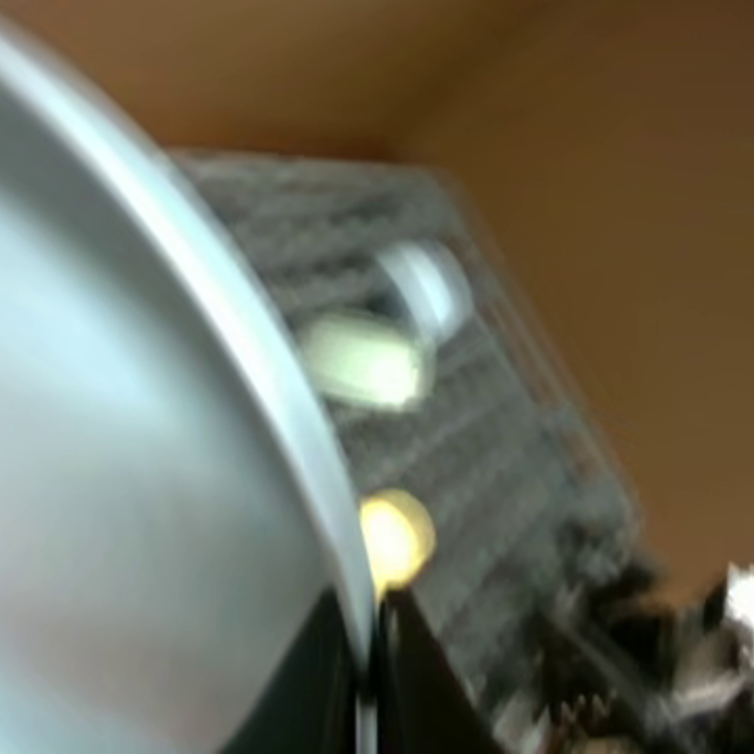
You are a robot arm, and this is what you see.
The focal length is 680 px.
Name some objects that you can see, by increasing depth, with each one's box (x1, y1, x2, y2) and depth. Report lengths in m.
1. yellow ball: [360, 490, 436, 595]; 0.445 m
2. pale green object: [300, 312, 434, 411]; 0.515 m

